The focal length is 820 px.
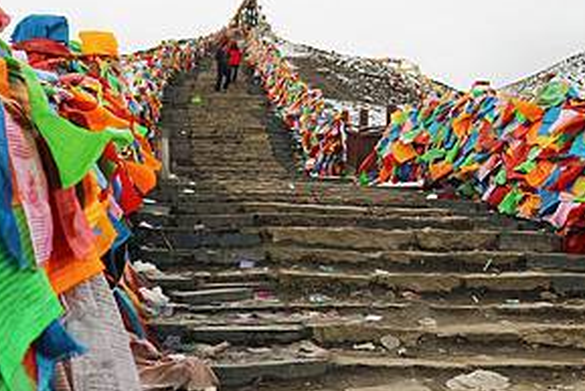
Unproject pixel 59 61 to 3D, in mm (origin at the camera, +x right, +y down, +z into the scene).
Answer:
(-1255, -725, 4635)

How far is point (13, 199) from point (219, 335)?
2.94 m

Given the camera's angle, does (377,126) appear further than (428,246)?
Yes

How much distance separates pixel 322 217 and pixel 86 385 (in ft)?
15.9

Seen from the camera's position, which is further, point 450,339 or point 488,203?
point 488,203

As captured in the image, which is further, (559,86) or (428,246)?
(559,86)

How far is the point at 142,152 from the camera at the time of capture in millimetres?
5796

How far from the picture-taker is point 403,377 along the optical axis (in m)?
4.25

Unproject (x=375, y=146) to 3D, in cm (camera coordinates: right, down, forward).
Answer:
(142, -83, 1386)

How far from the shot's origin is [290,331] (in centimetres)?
472

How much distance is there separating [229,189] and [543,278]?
3766 mm

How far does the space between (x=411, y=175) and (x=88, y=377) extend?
8829 millimetres

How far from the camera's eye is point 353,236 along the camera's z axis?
22.0 ft

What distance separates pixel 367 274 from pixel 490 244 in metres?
1.48

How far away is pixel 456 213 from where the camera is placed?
26.6 ft

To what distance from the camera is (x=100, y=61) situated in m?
6.27

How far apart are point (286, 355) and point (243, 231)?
2.44 metres

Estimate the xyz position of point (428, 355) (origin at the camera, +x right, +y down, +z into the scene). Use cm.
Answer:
(78, 92, 459)

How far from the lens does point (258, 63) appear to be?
29255 mm

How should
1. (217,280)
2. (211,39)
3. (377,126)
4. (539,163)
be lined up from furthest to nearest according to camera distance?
(211,39) → (377,126) → (539,163) → (217,280)

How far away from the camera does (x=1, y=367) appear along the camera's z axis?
4.91 ft

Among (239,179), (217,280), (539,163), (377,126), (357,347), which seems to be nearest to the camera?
(357,347)

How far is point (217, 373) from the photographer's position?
406 cm
